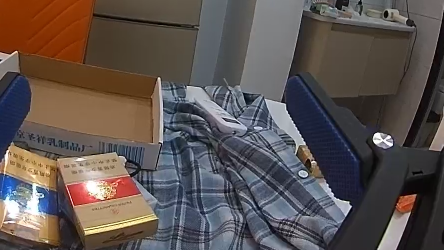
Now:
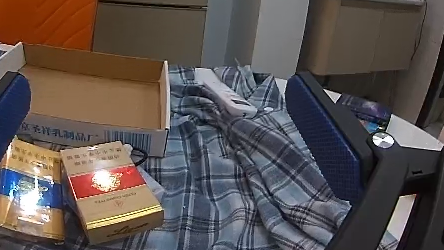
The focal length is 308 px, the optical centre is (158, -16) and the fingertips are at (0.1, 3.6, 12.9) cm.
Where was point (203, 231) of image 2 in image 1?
[194, 241]
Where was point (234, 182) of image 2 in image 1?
[224, 196]
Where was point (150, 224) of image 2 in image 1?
[144, 232]
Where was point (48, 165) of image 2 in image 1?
[45, 172]
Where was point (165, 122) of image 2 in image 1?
[157, 136]
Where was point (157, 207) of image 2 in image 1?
[151, 216]
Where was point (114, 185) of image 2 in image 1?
[110, 194]
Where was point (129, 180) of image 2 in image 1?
[124, 189]
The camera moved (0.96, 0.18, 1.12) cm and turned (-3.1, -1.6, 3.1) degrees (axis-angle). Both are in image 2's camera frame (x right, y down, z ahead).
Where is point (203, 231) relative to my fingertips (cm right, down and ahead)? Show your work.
In image 1: (194, 241)
Lens distortion: too large to triangulate
Depth by eye: about 18.9 cm
Right of the camera: about 3.7 cm
Down from the camera: about 20.1 cm
Offset = (right, down, depth) - fingertips = (3.7, 20.1, 18.9) - (0.1, 3.6, 12.9) = (3.6, 16.5, 6.0) cm
Between the fingers? no
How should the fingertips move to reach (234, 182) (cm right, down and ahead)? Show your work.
In image 1: (224, 196)
Lens distortion: too large to triangulate
Depth by eye: about 25.6 cm
Right of the camera: about 7.6 cm
Down from the camera: about 19.8 cm
Offset = (right, down, depth) - fingertips = (7.6, 19.8, 25.6) - (0.1, 3.6, 12.9) = (7.5, 16.2, 12.7) cm
Between the fingers? no
